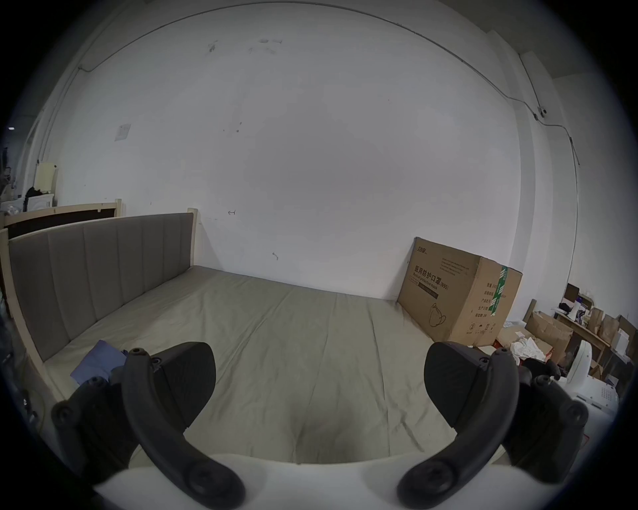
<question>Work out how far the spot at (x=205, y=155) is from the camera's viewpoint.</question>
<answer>The depth is 1000 mm.</answer>
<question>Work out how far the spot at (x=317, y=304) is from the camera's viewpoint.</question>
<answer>The depth is 1011 mm.</answer>
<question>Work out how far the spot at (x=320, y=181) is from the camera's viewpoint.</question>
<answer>The depth is 1107 mm.</answer>
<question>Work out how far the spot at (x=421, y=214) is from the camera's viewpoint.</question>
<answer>The depth is 1195 mm.</answer>
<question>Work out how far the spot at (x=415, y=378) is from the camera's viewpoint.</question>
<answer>The depth is 538 mm.</answer>
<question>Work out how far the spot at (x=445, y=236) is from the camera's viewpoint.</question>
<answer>The depth is 1244 mm.</answer>
